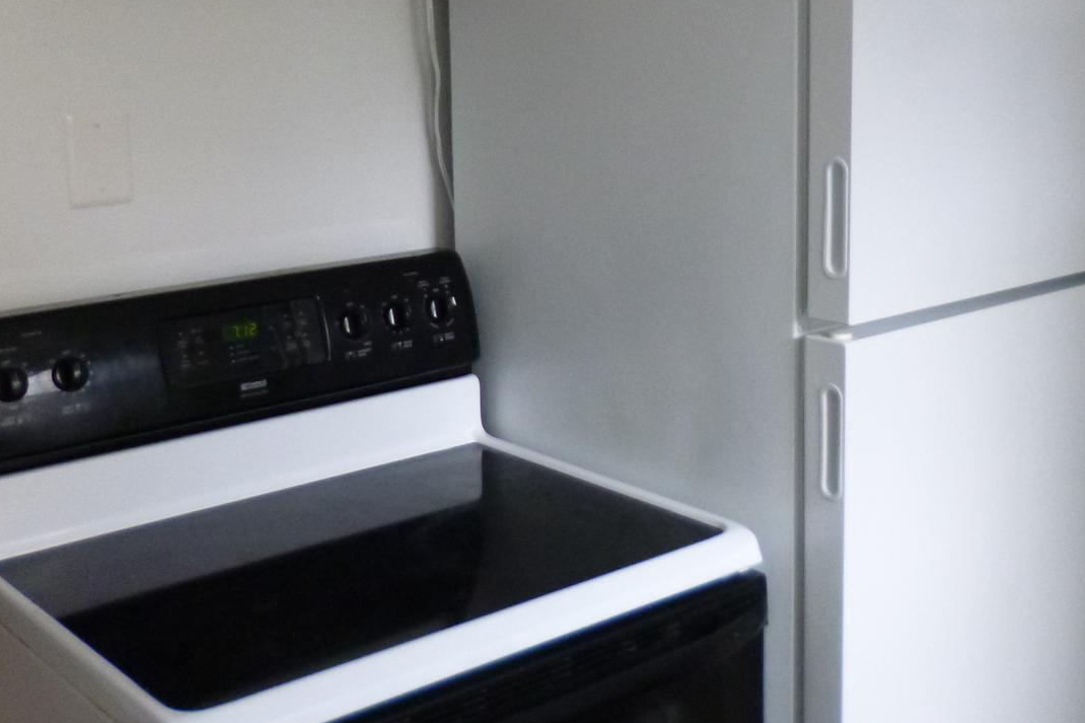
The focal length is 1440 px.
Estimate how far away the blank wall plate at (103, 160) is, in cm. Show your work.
Edges: (99, 112), (99, 207)
Physical span: about 11.6 cm
Span in pixels = 207 - 112 = 95 px
Depth = focal length * physical span / span in pixels = 1440 * 11.6 / 95 = 175.8 cm
